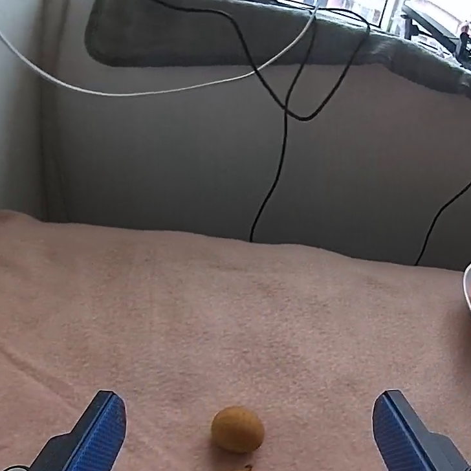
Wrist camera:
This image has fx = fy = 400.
[request] How wide does the hand have to open to take the small yellow fruit located at <237, 431>?
[reply] 2.7 cm
